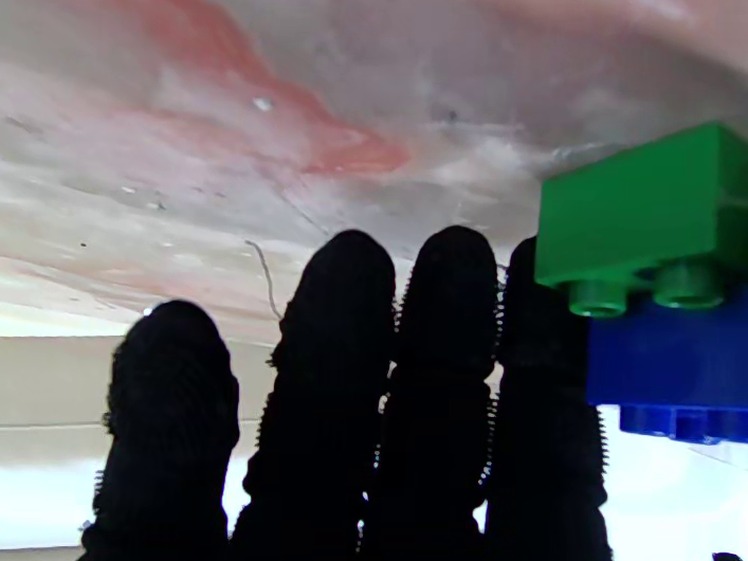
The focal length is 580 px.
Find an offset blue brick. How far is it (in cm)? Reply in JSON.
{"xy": [704, 381], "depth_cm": 8.7}
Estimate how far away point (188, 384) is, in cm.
9.3
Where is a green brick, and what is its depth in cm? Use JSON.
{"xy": [656, 230], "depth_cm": 8.0}
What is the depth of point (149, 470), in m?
0.09
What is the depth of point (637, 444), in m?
0.55
